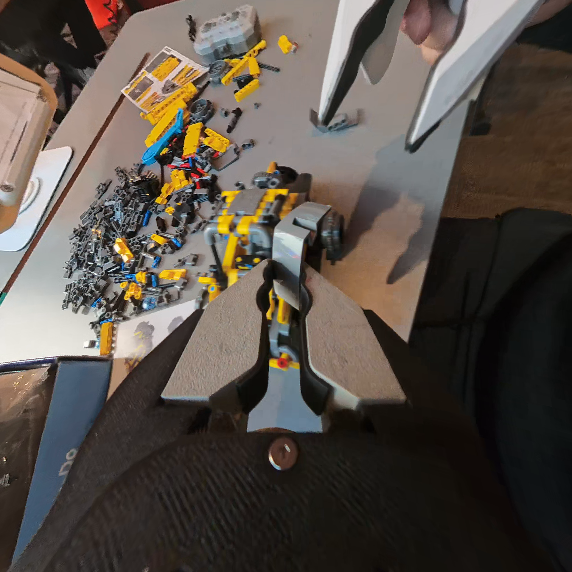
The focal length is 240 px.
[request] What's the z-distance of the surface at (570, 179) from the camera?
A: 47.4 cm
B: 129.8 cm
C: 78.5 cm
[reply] C
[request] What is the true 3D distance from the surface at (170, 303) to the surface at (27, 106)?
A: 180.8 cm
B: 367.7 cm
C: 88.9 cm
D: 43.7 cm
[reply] D
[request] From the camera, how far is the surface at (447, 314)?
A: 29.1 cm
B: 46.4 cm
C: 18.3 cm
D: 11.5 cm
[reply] A
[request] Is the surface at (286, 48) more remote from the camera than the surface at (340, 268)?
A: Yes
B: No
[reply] A
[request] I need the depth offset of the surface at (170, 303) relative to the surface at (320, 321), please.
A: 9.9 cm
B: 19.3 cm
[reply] B
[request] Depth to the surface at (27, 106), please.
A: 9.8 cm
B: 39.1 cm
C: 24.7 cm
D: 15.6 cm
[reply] B
